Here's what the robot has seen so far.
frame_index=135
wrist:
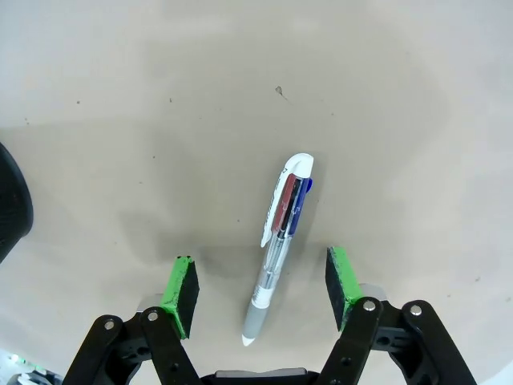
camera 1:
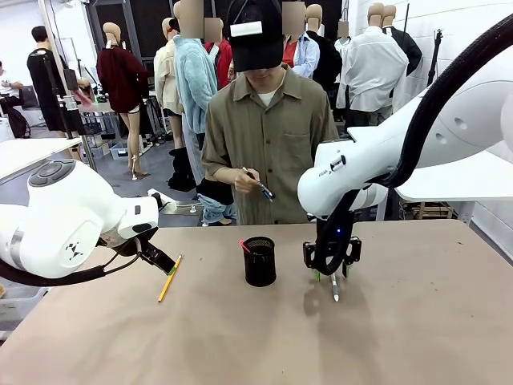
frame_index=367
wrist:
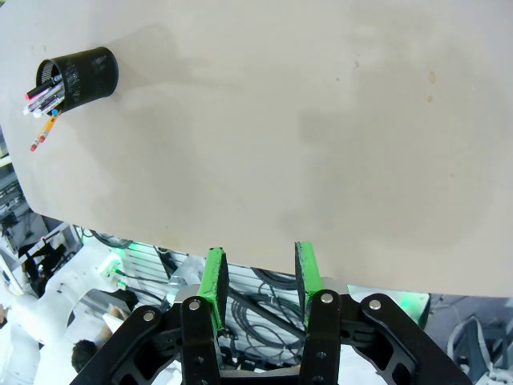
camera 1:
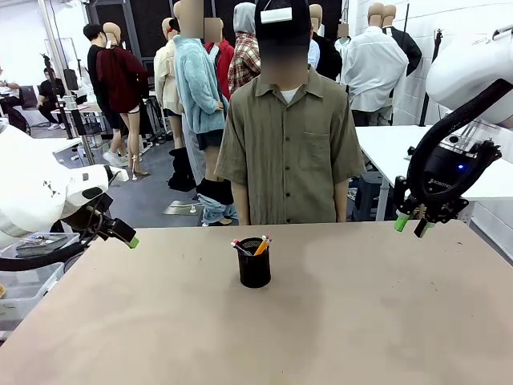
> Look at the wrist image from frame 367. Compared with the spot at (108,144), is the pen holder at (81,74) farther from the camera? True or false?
False
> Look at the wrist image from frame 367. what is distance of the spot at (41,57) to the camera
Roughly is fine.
396 mm
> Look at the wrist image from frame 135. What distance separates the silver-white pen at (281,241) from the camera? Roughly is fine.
137 mm
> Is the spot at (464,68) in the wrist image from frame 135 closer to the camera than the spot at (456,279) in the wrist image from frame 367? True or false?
True
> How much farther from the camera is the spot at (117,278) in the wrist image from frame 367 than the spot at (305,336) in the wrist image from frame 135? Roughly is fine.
627 mm
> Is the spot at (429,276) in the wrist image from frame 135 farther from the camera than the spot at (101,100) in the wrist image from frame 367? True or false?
False
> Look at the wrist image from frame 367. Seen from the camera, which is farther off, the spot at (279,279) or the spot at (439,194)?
The spot at (279,279)
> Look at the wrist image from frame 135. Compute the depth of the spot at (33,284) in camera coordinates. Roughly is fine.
175 mm
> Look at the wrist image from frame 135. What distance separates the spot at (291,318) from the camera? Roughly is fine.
179 mm
